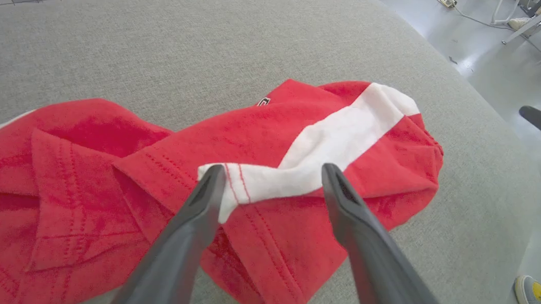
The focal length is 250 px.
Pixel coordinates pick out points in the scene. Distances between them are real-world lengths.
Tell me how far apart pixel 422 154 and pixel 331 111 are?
0.081 metres

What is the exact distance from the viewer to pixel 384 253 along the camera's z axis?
68mm

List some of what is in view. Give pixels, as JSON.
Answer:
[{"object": "crumpled red garment", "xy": [92, 194]}]

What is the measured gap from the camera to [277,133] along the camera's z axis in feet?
0.534

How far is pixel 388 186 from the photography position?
0.169 m

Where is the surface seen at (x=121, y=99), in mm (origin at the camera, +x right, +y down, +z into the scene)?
(-107, -38, 173)

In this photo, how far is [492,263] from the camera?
0.242 meters

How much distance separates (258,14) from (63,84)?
21.4 cm

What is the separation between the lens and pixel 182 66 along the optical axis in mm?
208

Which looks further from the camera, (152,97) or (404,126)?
(404,126)

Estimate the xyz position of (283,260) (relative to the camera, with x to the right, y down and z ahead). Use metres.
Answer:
(0.007, 0.058, 0.132)

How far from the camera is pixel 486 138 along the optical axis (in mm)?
352

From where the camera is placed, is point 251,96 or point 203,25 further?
point 203,25

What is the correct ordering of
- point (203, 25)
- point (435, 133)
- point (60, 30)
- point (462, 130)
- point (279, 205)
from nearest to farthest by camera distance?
point (279, 205) → point (60, 30) → point (203, 25) → point (435, 133) → point (462, 130)

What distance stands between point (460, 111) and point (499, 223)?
0.542 feet

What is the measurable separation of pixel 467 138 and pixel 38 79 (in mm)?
451

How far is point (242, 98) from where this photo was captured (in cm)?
21.2

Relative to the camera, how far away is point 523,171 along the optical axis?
35.6 cm
